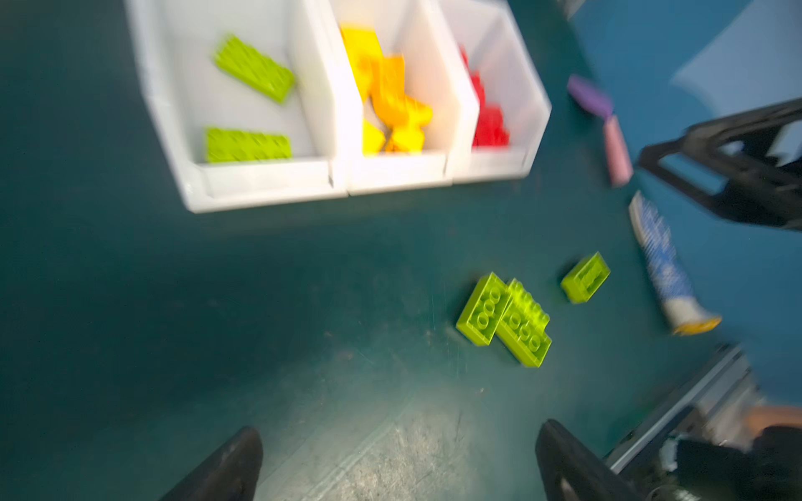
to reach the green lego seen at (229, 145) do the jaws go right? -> No.
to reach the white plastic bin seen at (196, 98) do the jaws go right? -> No.
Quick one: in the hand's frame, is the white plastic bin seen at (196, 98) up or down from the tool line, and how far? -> 10.7 cm up.
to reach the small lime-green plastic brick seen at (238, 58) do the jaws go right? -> No.
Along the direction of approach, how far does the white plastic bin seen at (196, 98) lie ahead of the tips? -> 22.1 cm.
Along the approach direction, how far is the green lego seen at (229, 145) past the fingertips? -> 18.3 cm.
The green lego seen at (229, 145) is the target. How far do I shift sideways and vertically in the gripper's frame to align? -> 12.9 cm left and 7.4 cm up.
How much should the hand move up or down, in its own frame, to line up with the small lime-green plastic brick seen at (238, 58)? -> 13.7 cm up.
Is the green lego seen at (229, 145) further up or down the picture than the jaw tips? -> Up.
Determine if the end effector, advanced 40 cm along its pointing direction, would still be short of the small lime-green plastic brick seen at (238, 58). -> No.
